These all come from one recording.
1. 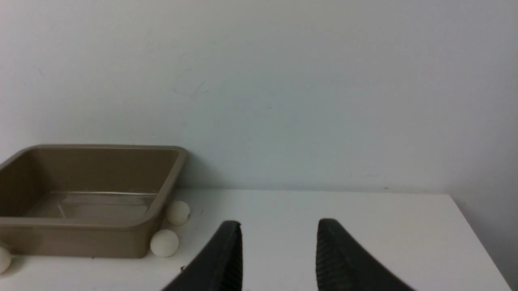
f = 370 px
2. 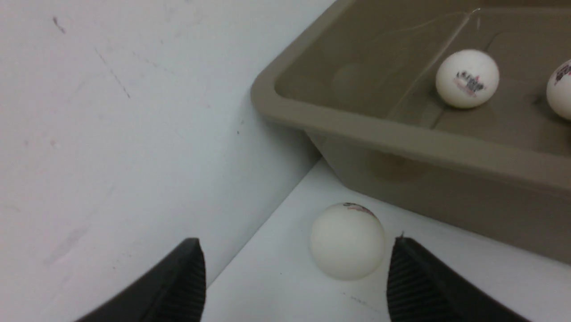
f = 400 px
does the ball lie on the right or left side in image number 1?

Left

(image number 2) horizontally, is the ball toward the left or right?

Right

